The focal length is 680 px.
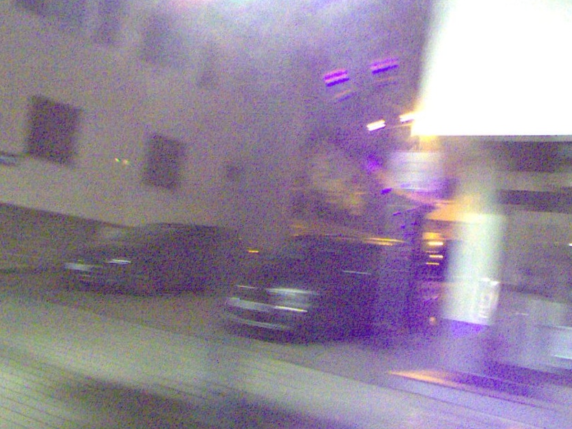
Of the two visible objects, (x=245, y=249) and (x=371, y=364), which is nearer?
(x=245, y=249)

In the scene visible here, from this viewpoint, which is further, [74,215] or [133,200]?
[133,200]

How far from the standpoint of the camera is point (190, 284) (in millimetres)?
14709

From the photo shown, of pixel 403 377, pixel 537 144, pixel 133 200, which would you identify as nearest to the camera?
pixel 537 144

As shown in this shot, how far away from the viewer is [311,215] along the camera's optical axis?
25.7 metres

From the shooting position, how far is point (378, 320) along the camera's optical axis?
11.4m

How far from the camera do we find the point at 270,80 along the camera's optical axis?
226 inches

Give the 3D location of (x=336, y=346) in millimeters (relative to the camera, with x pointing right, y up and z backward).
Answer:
(767, -1902, -10137)

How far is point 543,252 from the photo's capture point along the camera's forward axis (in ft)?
32.4

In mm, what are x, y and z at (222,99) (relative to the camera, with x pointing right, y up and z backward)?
(-1681, 3124, -20325)

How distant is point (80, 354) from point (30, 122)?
30.5ft

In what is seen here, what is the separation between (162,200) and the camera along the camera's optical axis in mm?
18946

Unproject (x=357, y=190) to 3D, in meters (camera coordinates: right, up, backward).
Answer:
(3.14, 1.01, -29.43)

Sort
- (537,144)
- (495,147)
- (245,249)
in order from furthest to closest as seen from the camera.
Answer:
1. (495,147)
2. (537,144)
3. (245,249)

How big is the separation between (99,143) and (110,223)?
1.86 m

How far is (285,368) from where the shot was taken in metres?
8.39

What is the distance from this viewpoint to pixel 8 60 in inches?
628

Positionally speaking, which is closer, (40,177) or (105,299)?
(105,299)

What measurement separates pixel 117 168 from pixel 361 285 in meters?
9.14

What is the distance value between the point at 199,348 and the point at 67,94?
951 cm

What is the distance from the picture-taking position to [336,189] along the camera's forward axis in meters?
27.5

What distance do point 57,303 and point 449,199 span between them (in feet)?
85.5

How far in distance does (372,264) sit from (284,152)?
9.74m
